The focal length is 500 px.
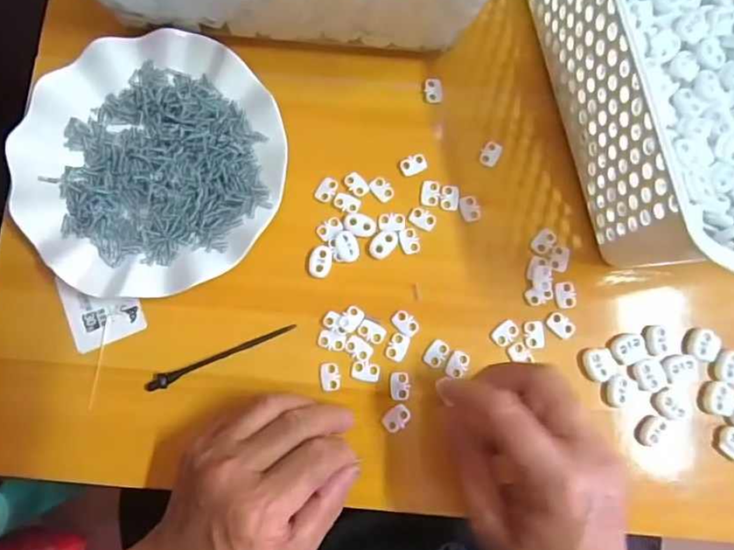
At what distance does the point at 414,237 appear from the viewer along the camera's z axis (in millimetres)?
356

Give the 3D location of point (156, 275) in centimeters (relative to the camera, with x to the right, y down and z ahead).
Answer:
(-14.1, 0.0, 32.6)

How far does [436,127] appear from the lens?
37.1cm

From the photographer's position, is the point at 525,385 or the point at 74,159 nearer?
the point at 525,385

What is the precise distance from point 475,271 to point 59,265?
28.2 centimetres

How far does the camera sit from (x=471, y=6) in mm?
314

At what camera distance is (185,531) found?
0.876 feet

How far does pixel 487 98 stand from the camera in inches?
14.79

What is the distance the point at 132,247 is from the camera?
1.092 feet

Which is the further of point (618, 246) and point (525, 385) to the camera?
point (618, 246)

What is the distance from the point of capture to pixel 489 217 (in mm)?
363

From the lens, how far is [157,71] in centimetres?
34.9

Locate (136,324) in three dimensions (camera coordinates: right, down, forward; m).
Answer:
(-0.159, 0.034, 0.338)

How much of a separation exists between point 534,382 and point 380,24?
0.25 meters

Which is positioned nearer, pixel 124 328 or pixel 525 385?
pixel 525 385

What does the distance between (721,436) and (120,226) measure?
0.43m

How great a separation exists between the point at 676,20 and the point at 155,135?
369 mm

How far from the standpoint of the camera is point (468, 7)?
1.025ft

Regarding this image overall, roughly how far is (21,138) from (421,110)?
0.925 feet

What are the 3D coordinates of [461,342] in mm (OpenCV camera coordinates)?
(64, 46, 349)
